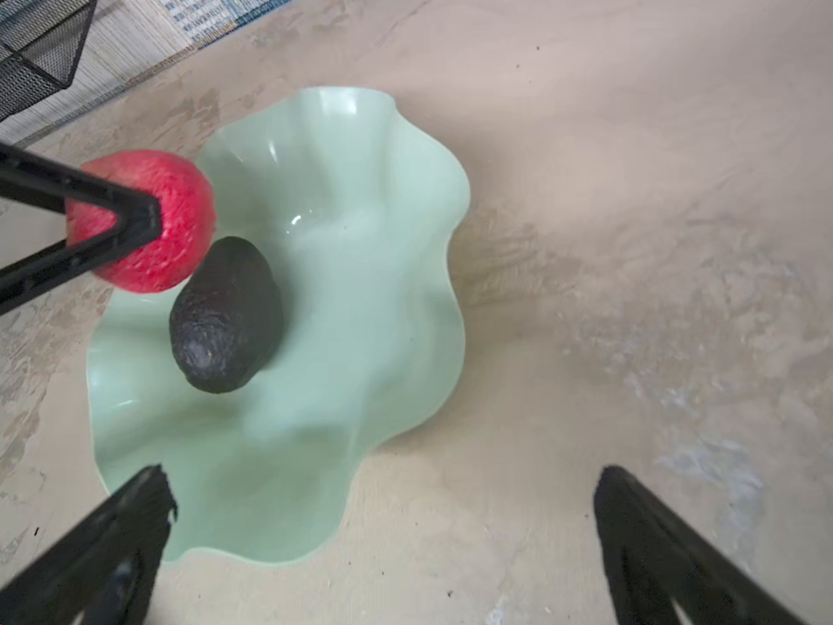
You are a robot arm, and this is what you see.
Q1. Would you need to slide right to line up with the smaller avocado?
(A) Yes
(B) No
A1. B

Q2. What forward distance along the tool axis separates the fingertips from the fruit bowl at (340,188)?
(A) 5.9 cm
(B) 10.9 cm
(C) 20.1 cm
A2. C

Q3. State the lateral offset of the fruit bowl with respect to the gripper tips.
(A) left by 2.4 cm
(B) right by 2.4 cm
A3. A

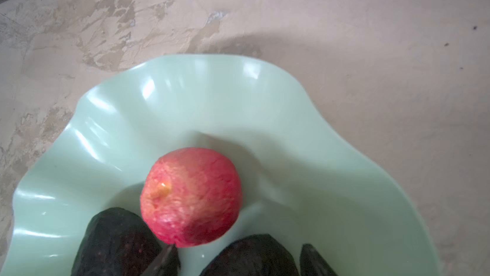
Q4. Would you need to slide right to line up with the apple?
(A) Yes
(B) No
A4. B

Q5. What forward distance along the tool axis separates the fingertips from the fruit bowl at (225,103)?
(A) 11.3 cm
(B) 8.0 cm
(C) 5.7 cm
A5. C

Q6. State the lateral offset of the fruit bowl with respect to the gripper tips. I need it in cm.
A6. Left by 0.7 cm.

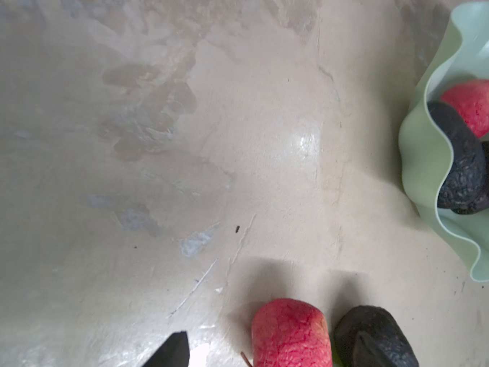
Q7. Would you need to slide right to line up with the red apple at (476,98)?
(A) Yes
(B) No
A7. A

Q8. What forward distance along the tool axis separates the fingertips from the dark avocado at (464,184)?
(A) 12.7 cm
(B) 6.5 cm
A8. A

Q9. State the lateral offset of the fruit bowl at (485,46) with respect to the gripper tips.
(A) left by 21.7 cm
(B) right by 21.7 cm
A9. B

